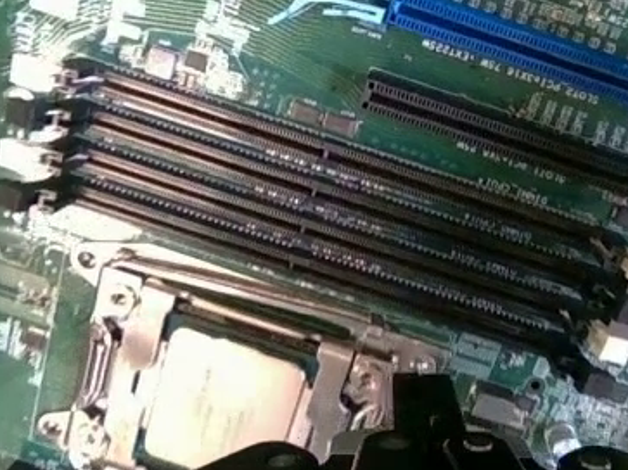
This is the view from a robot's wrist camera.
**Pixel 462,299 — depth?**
7.0 inches

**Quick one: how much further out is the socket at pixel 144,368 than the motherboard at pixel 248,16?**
1.0 inches

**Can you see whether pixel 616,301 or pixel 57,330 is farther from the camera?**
pixel 57,330

